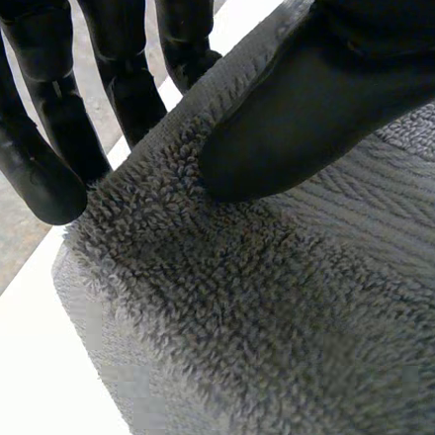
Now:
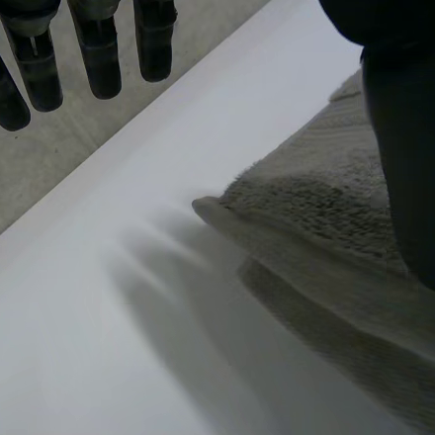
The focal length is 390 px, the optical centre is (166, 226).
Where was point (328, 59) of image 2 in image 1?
out of view
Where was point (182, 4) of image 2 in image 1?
out of view
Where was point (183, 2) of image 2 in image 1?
out of view
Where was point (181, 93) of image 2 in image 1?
out of view
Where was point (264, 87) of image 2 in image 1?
out of view
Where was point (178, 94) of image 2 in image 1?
out of view
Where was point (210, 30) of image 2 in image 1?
out of view
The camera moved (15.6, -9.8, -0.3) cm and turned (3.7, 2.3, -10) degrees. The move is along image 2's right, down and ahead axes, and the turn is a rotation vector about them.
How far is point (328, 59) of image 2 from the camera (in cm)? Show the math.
Same point in image 1: out of view, so can't triangulate
Depth by eye ≈ 31.4 cm
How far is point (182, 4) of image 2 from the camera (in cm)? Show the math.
Same point in image 1: out of view, so can't triangulate
Depth by eye ≈ 58.9 cm
